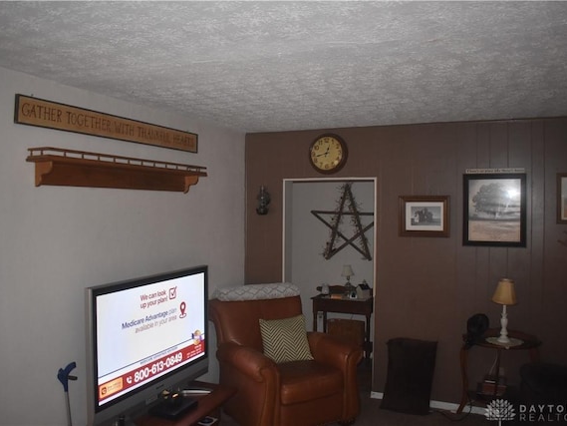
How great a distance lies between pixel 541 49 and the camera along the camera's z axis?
2.28 metres

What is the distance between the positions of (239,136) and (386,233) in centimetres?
174

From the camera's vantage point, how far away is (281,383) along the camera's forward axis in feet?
12.0

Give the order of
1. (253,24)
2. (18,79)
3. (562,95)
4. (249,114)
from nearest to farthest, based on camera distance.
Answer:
(253,24), (18,79), (562,95), (249,114)

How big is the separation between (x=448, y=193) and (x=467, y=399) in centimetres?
177

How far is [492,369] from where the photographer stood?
14.1 ft

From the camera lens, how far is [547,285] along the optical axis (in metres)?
4.16

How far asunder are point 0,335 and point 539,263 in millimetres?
3936

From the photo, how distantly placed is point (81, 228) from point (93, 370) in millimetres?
865

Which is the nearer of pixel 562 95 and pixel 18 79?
pixel 18 79

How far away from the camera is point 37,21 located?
1.96 meters

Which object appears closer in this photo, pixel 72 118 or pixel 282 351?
pixel 72 118

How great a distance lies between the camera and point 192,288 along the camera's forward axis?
12.2 feet

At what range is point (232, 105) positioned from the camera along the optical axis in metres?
3.63

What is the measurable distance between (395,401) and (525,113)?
2.62m

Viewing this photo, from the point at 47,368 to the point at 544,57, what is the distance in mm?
3123

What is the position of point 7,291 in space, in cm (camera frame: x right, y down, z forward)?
(-147, 42, 264)

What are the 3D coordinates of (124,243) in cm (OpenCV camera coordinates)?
(-111, 21, 346)

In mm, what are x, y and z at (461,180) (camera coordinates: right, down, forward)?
(1561, -288, 4407)

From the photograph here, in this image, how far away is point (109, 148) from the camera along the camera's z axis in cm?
334

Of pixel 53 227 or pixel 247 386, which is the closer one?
pixel 53 227

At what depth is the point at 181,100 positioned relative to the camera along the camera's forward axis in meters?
3.47

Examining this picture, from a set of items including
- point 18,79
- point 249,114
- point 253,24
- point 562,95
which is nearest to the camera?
point 253,24
